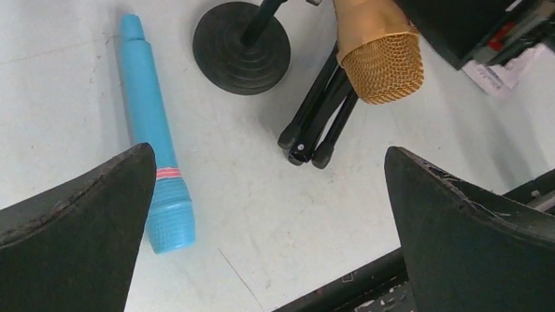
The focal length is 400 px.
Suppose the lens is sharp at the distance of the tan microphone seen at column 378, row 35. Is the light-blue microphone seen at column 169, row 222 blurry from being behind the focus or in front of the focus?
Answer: behind the focus
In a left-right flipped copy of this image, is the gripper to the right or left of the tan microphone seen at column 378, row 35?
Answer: right
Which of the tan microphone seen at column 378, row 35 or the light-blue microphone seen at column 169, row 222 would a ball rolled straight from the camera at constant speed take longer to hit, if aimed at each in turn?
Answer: the light-blue microphone
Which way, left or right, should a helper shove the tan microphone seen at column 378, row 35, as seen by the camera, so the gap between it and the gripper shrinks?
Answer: left
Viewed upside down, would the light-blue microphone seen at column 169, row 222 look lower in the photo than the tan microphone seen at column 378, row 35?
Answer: no
